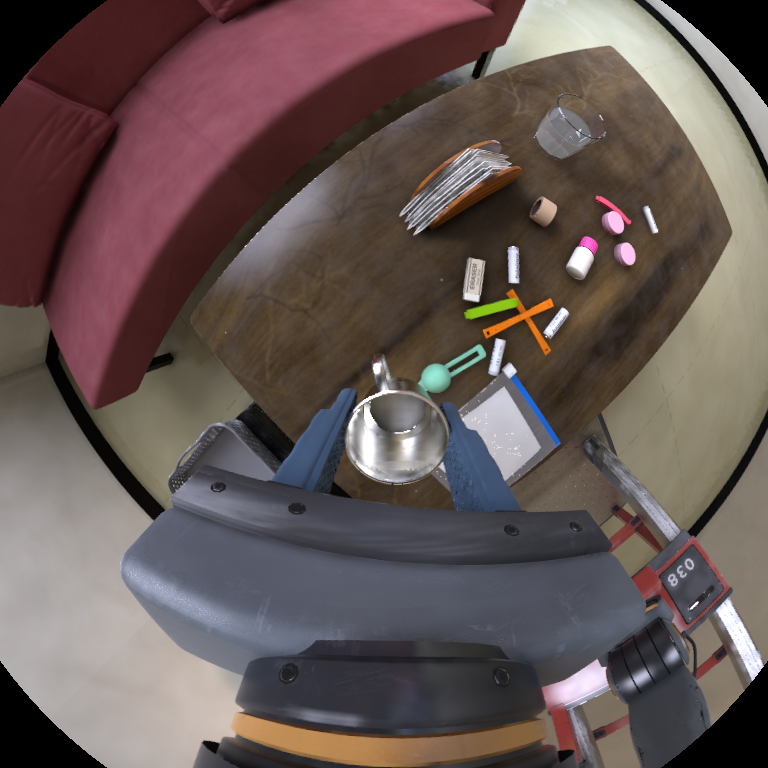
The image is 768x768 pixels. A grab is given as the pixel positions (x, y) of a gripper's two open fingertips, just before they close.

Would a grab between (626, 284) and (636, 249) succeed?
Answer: No

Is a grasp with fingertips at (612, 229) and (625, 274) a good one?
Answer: No

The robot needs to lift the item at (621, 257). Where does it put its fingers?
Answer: [[617, 237], [625, 272]]

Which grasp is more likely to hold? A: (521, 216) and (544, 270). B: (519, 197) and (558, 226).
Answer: B

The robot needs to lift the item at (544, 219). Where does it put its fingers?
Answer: [[523, 203], [554, 224]]

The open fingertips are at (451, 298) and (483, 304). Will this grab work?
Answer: No

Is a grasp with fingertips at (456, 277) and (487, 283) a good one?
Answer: Yes

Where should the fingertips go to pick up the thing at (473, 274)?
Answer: [[456, 276], [487, 282]]

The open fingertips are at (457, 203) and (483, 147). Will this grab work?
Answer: No

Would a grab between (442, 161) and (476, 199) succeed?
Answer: Yes

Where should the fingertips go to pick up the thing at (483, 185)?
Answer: [[447, 154], [486, 199]]

